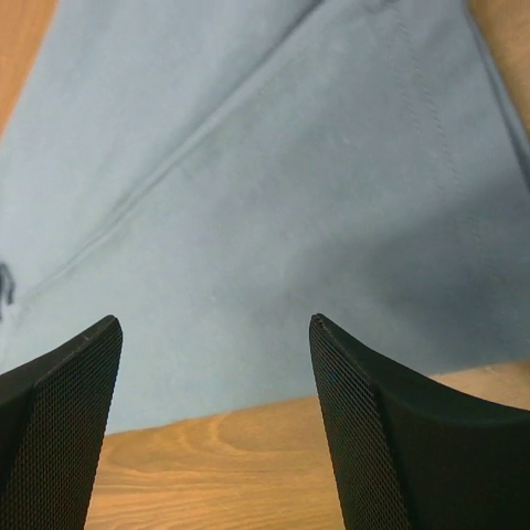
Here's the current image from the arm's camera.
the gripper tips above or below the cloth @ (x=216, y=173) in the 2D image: Below.
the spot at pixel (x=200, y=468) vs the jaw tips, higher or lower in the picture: Lower.
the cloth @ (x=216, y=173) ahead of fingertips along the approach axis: 8.5 centimetres.
